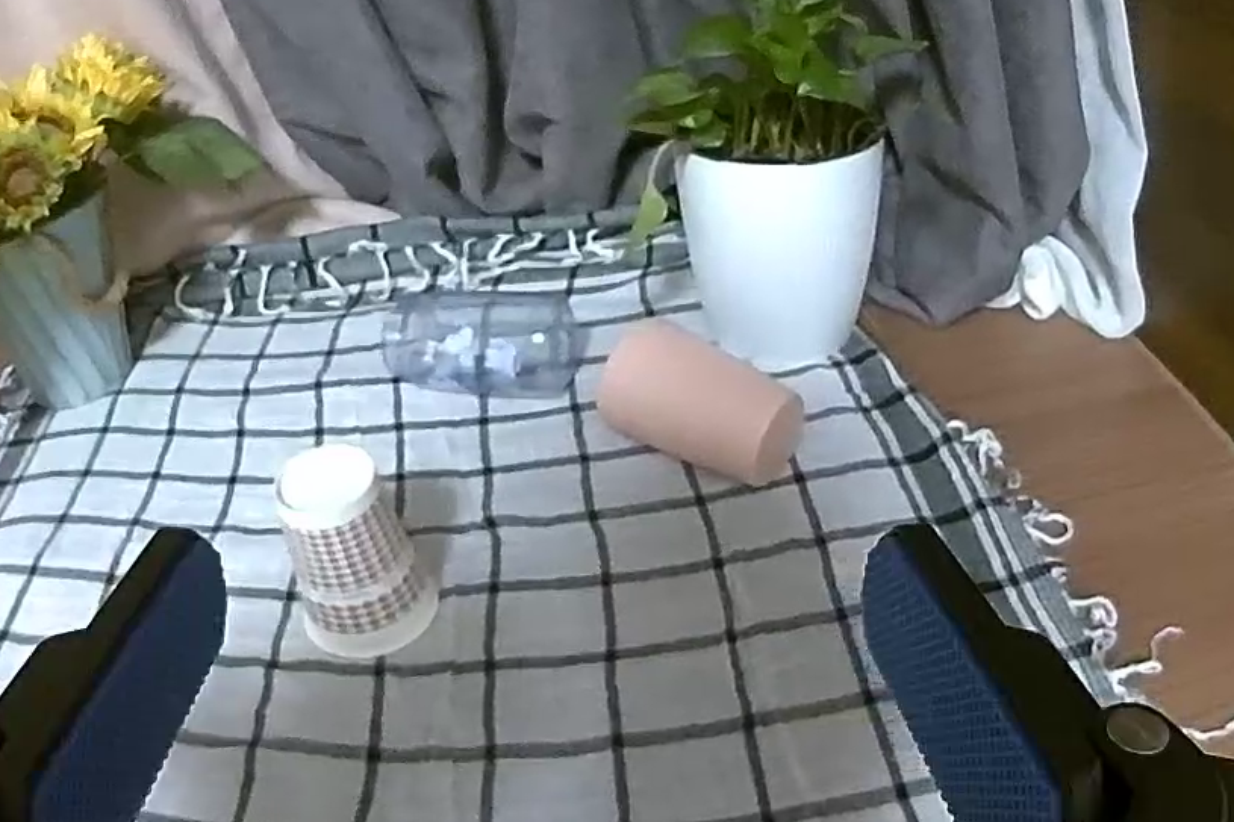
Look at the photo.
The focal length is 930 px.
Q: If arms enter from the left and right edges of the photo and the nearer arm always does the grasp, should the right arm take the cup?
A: no
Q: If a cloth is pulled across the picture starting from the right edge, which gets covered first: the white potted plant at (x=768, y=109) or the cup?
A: the white potted plant
